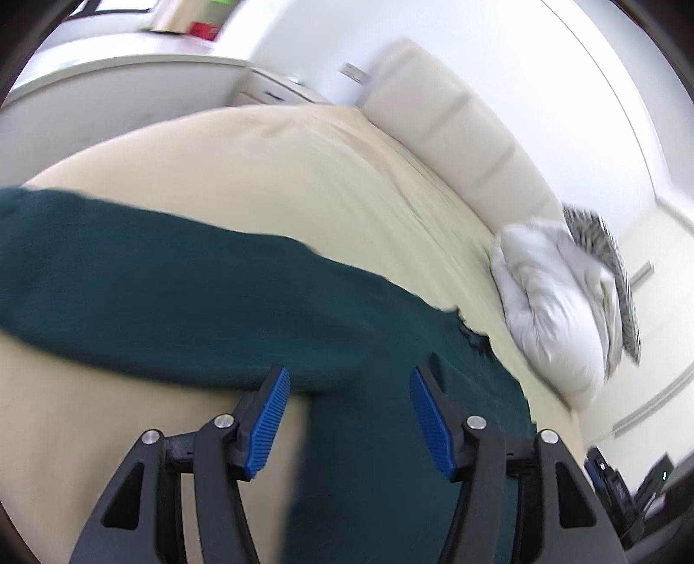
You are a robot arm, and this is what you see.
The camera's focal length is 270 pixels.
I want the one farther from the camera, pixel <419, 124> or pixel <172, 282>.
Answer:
pixel <419, 124>
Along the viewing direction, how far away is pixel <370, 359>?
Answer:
21.7 cm
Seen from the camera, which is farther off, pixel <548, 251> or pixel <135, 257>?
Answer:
pixel <548, 251>
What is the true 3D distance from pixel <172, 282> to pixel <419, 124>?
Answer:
157.9 cm
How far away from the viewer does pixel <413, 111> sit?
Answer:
120.6 cm
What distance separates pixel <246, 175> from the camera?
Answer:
26.6 cm
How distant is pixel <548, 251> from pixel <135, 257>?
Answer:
91.7 cm
